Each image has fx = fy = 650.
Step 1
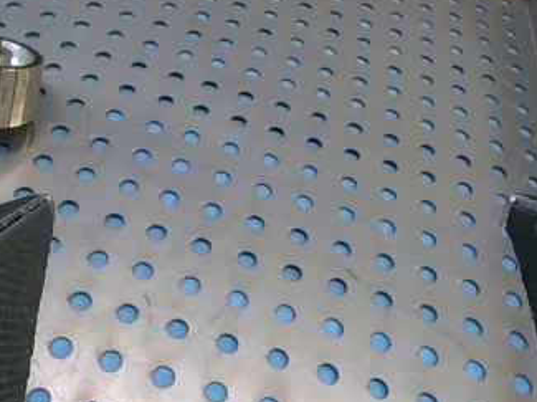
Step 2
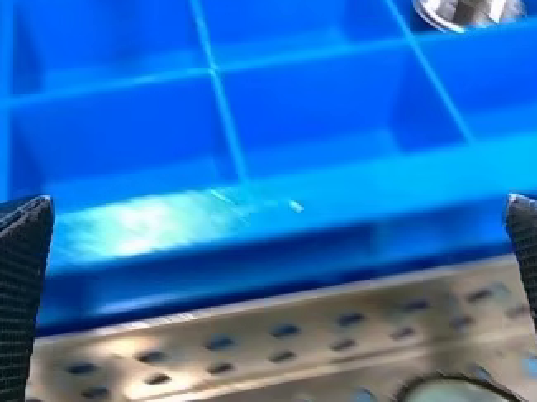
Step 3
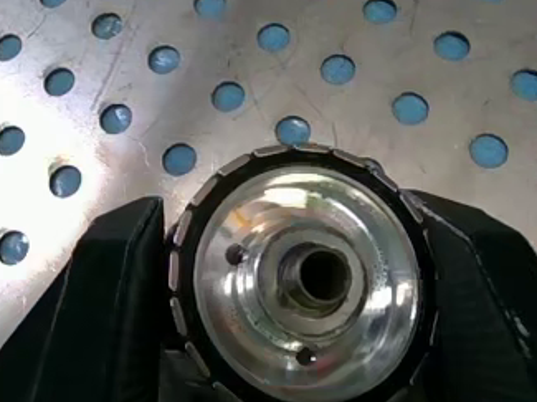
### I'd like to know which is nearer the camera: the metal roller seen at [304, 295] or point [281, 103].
metal roller seen at [304, 295]

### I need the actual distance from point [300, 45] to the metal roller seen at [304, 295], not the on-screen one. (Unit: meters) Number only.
0.057

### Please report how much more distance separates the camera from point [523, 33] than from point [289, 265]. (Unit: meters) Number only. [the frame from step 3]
0.034

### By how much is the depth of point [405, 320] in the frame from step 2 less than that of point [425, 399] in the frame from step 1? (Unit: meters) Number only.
0.047

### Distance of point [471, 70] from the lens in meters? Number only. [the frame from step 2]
0.191

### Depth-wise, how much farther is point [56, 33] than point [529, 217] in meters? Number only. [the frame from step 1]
0.154

